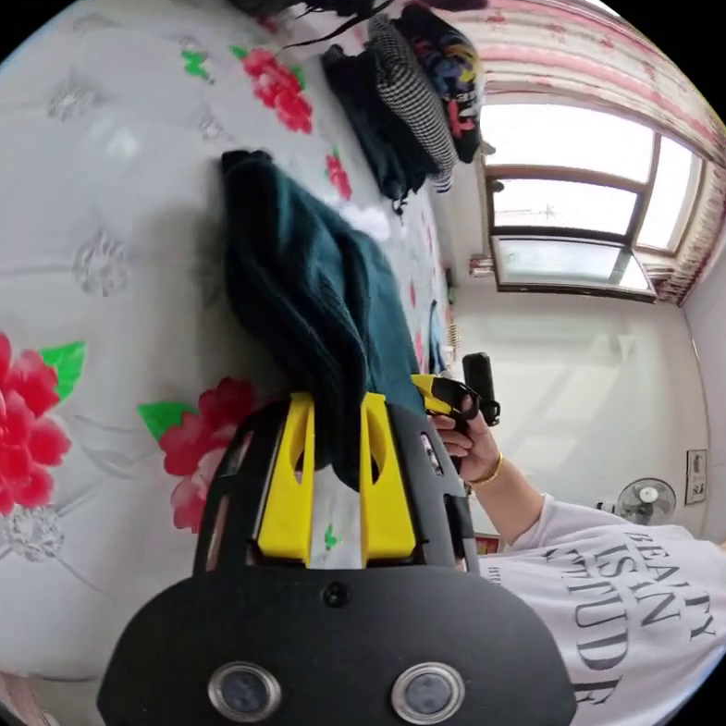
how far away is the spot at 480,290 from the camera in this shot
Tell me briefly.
Depth: 287.9 cm.
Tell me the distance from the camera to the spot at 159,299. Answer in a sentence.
The spot at 159,299 sits about 15.0 cm away.
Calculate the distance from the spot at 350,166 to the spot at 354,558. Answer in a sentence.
My estimate is 79.6 cm.
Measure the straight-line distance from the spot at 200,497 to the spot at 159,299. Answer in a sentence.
It's about 15.8 cm.
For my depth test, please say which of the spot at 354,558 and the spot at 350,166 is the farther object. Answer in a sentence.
The spot at 350,166, it's more distant.
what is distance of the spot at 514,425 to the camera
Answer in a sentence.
Its depth is about 222.2 cm.
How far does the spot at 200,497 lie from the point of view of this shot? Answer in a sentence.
It's roughly 16.6 cm from the lens.
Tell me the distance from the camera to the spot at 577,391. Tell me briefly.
About 205.4 cm from the camera.
